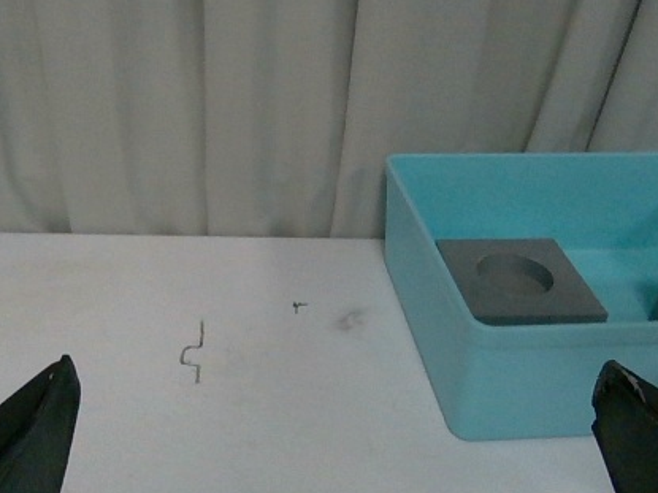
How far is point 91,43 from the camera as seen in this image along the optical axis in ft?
1.569

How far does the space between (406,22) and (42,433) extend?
467 millimetres

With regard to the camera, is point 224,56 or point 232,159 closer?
point 224,56

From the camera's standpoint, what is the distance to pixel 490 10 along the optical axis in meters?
0.512

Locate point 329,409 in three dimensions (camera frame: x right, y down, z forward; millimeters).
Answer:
(-1, 113, 442)

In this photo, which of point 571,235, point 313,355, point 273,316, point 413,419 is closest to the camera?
point 413,419

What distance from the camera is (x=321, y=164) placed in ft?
1.884

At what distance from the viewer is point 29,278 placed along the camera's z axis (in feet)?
1.769

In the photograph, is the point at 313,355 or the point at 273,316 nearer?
the point at 313,355

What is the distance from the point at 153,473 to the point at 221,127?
0.945 feet

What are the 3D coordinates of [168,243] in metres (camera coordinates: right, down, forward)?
(-0.155, -0.003, 0.602)

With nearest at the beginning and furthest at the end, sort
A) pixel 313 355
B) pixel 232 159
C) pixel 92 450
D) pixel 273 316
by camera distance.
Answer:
pixel 92 450 < pixel 313 355 < pixel 273 316 < pixel 232 159

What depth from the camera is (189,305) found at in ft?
1.723

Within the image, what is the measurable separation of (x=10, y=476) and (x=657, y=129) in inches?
24.21

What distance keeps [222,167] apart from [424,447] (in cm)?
29.5

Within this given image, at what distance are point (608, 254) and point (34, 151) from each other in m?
0.546

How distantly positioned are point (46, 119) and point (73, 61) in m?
0.072

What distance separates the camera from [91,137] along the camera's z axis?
1.740ft

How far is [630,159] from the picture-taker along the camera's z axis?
23.08 inches

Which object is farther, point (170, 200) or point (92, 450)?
point (170, 200)

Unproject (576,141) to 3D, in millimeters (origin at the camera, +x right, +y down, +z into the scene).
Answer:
(219, -94, 586)

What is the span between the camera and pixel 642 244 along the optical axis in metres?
0.640

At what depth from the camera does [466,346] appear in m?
0.383
